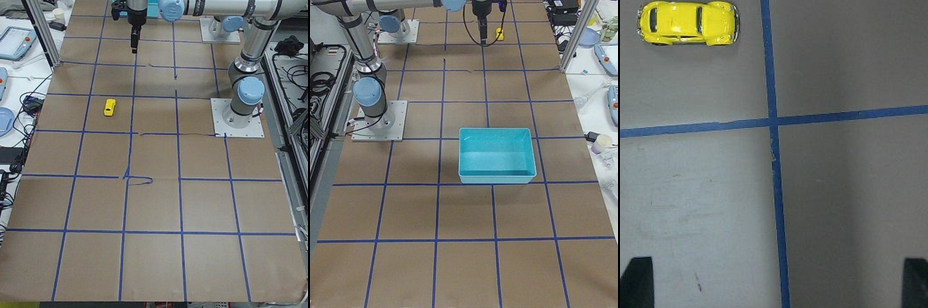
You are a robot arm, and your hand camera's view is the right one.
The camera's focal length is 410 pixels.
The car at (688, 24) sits 33.6 cm from the gripper's fingertips.
